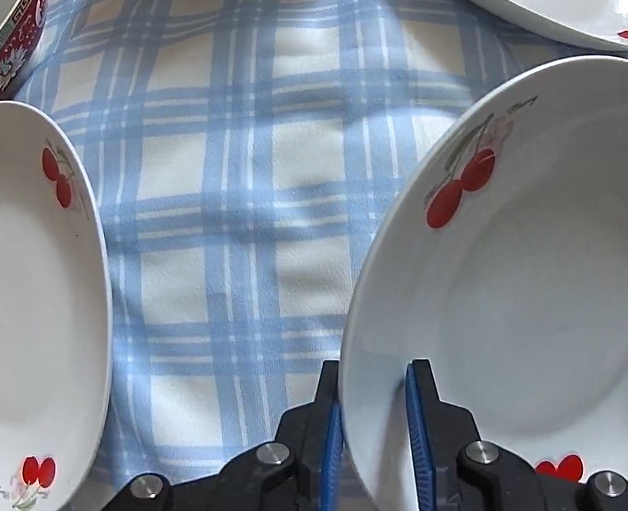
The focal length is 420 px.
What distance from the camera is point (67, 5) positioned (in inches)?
7.38

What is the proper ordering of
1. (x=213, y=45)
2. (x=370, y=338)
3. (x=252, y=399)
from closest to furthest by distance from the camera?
(x=370, y=338) → (x=252, y=399) → (x=213, y=45)

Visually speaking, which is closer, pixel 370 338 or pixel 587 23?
pixel 370 338

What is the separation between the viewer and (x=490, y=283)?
129 mm

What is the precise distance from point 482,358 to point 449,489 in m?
0.072

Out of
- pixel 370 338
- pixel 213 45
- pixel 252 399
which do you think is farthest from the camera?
pixel 213 45

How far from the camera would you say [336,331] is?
152mm

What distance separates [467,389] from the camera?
128 mm

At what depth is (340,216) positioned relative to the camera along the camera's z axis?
157mm

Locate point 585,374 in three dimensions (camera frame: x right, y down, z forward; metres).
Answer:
(0.105, 0.047, 0.134)

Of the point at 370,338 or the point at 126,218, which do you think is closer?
the point at 370,338

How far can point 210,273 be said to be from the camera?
0.157 m

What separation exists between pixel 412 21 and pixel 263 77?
7.2cm

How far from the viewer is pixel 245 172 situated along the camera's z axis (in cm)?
16.1

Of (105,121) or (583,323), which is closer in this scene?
(583,323)

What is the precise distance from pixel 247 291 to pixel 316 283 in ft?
0.087

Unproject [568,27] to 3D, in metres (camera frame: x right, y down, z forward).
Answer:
(0.104, -0.100, 0.134)

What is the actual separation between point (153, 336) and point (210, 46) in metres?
0.129

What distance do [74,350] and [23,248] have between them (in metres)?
0.054

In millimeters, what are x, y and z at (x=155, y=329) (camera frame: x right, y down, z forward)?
(-64, 29, 157)

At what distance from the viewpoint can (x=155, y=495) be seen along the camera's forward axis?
0.216 ft

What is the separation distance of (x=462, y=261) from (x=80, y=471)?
0.157 m

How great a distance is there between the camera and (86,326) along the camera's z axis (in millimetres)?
154
